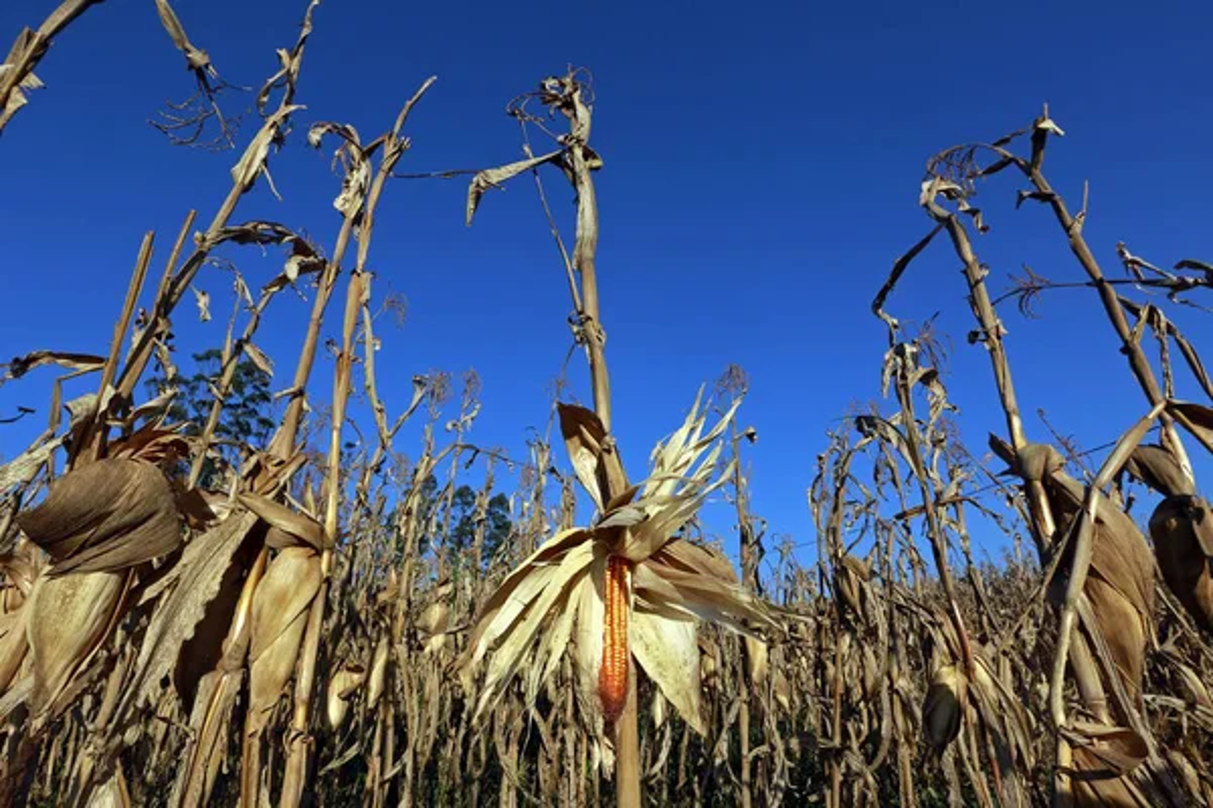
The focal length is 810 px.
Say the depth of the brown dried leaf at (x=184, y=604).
0.83m
